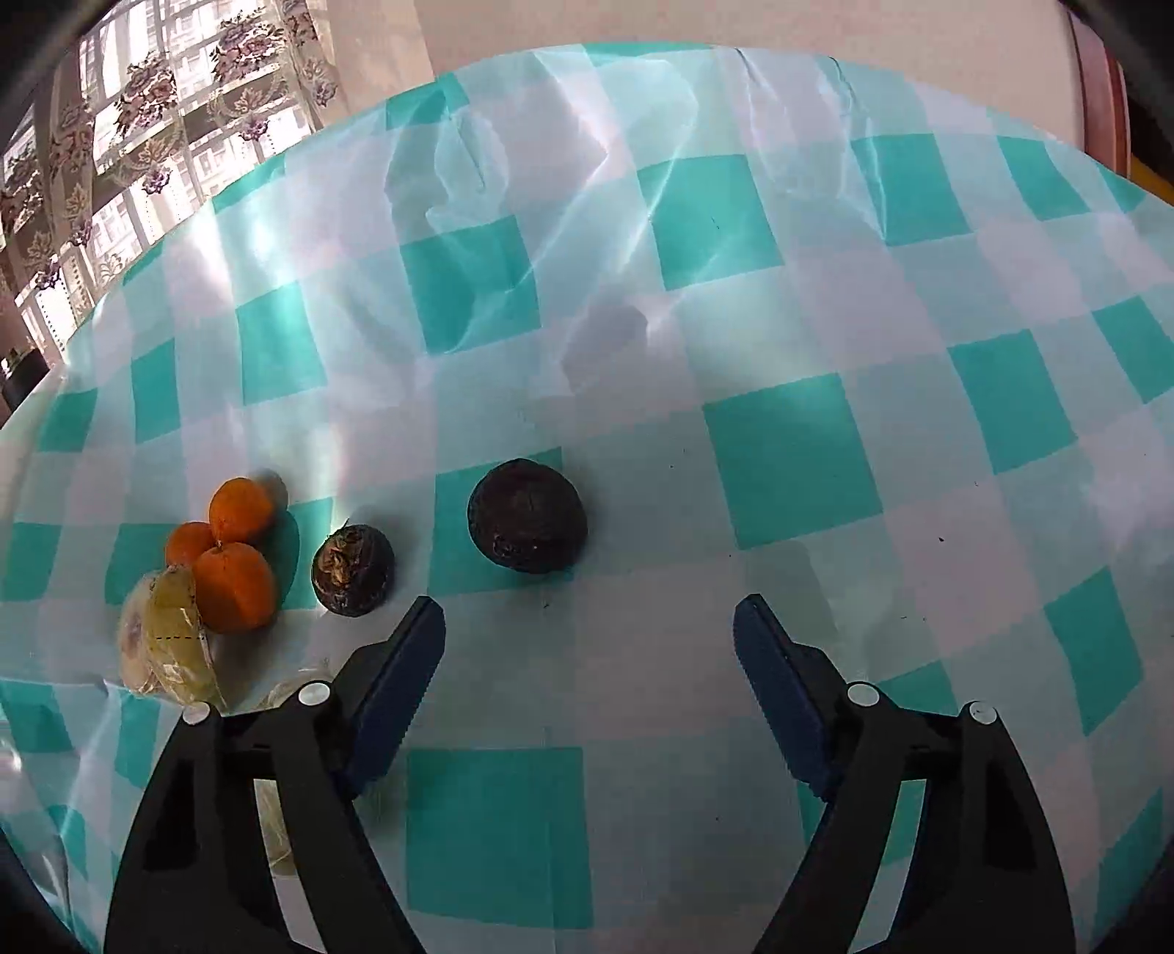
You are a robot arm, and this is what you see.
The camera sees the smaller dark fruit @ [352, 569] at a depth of 14.6 cm.
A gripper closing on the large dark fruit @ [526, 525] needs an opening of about 4.2 cm.
